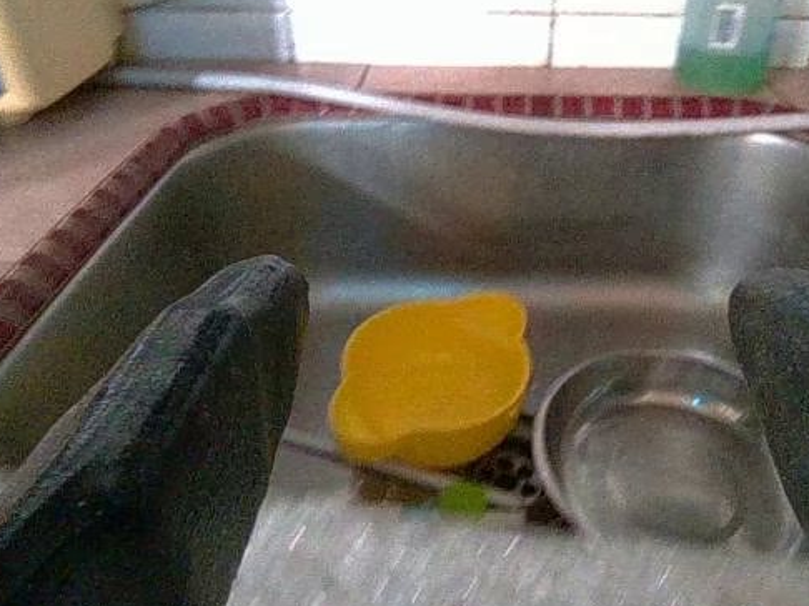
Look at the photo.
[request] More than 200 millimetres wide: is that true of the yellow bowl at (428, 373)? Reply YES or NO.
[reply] NO
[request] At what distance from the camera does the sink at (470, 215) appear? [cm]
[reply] The depth is 43.9 centimetres.
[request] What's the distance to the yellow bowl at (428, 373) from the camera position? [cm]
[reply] 35.6 centimetres or so.
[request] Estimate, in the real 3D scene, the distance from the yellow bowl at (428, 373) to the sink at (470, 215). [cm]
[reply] About 12.3 centimetres, straight-line.
